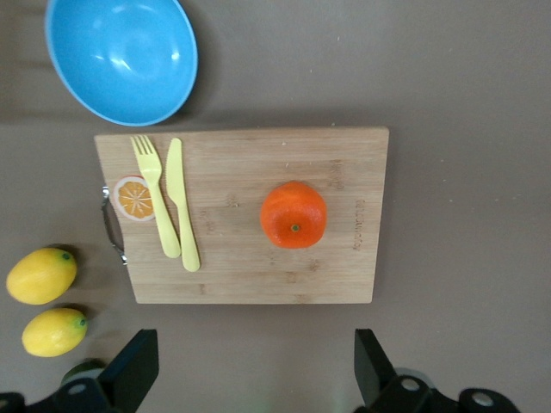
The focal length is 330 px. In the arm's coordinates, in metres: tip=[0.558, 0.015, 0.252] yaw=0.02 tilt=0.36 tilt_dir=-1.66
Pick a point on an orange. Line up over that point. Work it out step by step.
Orange: pixel (294, 211)
Going straight down, the gripper lands at: (277, 172)
Error right in the image ≈ 0.020 m
Error up in the image ≈ -0.021 m
Image right, in the arm's axes = (cos(yaw), sin(yaw)) = (cos(0.02), sin(0.02)) = (1.000, 0.020)
Image up, in the arm's axes = (-sin(yaw), cos(yaw)) = (-0.020, 1.000)
Move = error right · image right + error up · image up = 0.020 · (1.000, 0.020) + (-0.021) · (-0.020, 1.000) = (0.020, -0.021) m
New position = tip + move = (0.558, 0.015) + (0.020, -0.021) = (0.578, -0.006) m
Length of the move = √(0.020² + (-0.021)²) = 0.029 m
Lined up before the move (within 0.02 m)? 0.029 ≥ 0.02, so no
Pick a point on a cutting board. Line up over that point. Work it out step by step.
Cutting board: pixel (232, 167)
Going straight down, the gripper lands at: (277, 172)
Error right in the image ≈ -0.051 m
Error up in the image ≈ 0.007 m
Image right, in the arm's axes = (cos(yaw), sin(yaw)) = (cos(0.02), sin(0.02)) = (1.000, 0.020)
Image up, in the arm's axes = (-sin(yaw), cos(yaw)) = (-0.020, 1.000)
Move = error right · image right + error up · image up = -0.051 · (1.000, 0.020) + 0.007 · (-0.020, 1.000) = (-0.051, 0.006) m
New position = tip + move = (0.558, 0.015) + (-0.051, 0.006) = (0.507, 0.021) m
Length of the move = √((-0.051)² + 0.006²) = 0.051 m
Lined up before the move (within 0.02 m)? 0.051 ≥ 0.02, so no
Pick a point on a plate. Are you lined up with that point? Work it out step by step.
Plate: pixel (123, 55)
Going straight down, the gripper lands at: (277, 172)
Error right in the image ≈ -0.155 m
Error up in the image ≈ 0.126 m
Image right, in the arm's axes = (cos(yaw), sin(yaw)) = (cos(0.02), sin(0.02)) = (1.000, 0.020)
Image up, in the arm's axes = (-sin(yaw), cos(yaw)) = (-0.020, 1.000)
Move = error right · image right + error up · image up = -0.155 · (1.000, 0.020) + 0.126 · (-0.020, 1.000) = (-0.158, 0.123) m
New position = tip + move = (0.558, 0.015) + (-0.158, 0.123) = (0.400, 0.138) m
Length of the move = √((-0.158)² + 0.123²) = 0.200 m
Lined up (within 0.02 m)? 0.200 ≥ 0.02, so no
